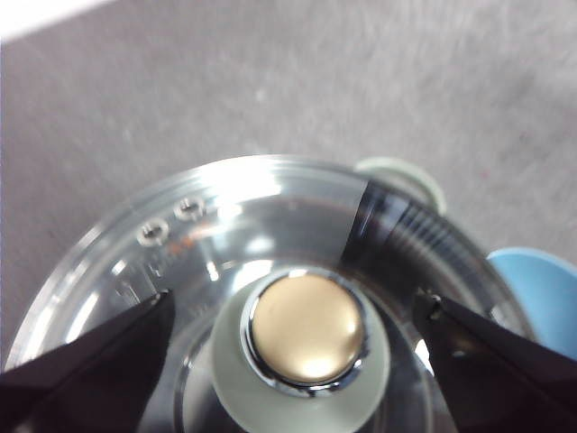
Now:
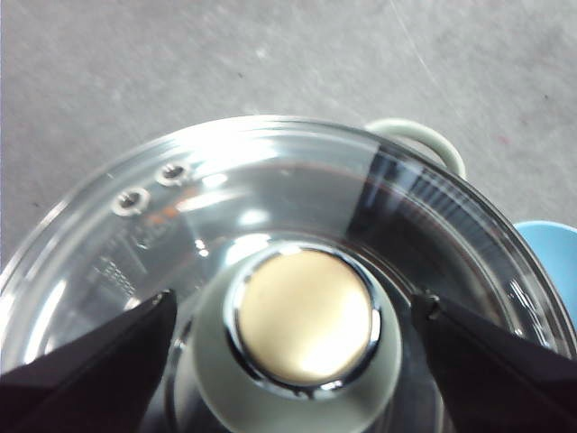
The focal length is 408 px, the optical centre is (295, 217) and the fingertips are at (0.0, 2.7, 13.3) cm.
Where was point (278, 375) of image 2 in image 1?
[285, 376]
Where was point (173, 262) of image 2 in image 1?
[185, 285]
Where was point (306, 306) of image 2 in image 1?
[308, 320]
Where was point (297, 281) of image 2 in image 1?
[301, 299]
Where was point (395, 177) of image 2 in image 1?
[384, 211]
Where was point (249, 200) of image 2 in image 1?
[255, 231]
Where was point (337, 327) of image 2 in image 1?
[334, 338]
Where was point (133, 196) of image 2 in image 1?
[156, 228]
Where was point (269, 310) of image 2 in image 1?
[277, 322]
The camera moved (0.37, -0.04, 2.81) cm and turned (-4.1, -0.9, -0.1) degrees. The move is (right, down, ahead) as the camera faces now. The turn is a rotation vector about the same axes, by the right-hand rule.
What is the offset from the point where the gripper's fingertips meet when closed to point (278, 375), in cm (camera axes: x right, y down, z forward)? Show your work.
Match in image 1: (285, 376)
Lens distortion: small
With the camera's turn undone = (285, 376) rotated by (4.1, 0.9, 0.1) degrees = (291, 343)
Parallax in y = 343 - 375 = -32 px
Pixels from centre = 343 - 217 = 126 px
Depth = (focal length × move down - pixels from centre × move ahead) / parallax = (408 × (-0.04) - 126 × 2.81) / (-32) = (-16.32 - 354.06) / (-32) = -370.38 / (-32) = 11.6 cm
Right of the camera = (x - centre x) × depth / focal length = (278 - 295) × 11.6 / 408 = -0.5 cm
Down from the camera = (y - centre y) × depth / focal length = (375 - 217) × 11.6 / 408 = 4.5 cm
Offset = (right, down, depth) - fingertips = (-0.5, 4.5, 11.6) - (0.0, 2.7, 13.3) = (-0.5, 1.8, -1.7) cm
Between the fingers? maybe
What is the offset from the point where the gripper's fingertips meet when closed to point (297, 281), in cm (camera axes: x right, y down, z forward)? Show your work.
Match in image 1: (301, 299)
Lens distortion: small
With the camera's turn undone = (301, 299) rotated by (4.1, 0.9, 0.1) degrees = (307, 269)
Parallax in y = 269 - 281 = -12 px
Pixels from centre = 269 - 217 = 52 px
Depth = (focal length × move down - pixels from centre × move ahead) / parallax = (408 × (-0.04) - 52 × 2.81) / (-12) = (-16.32 - 146.12) / (-12) = -162.44 / (-12) = 13.5 cm
Right of the camera = (x - centre x) × depth / focal length = (297 - 295) × 13.5 / 408 = 0.1 cm
Down from the camera = (y - centre y) × depth / focal length = (281 - 217) × 13.5 / 408 = 2.1 cm
Offset = (right, down, depth) - fingertips = (0.1, 2.1, 13.5) - (0.0, 2.7, 13.3) = (0.1, -0.6, 0.2) cm
Between the fingers? yes
